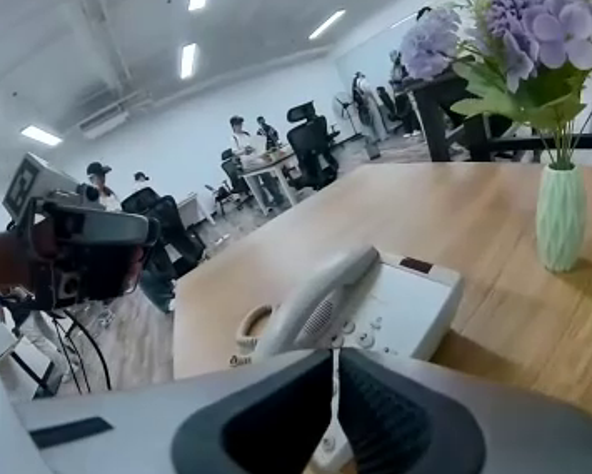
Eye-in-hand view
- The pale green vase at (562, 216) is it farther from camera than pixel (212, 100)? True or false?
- False
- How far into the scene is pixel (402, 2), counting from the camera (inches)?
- Approximately 139.0 in
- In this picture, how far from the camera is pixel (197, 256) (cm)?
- Approximately 228.6 cm
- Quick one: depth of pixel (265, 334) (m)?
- Approximately 0.283 m
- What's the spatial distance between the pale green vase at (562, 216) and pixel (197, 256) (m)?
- Approximately 2.426 m
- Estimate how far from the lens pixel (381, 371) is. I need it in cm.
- Approximately 8.2 cm
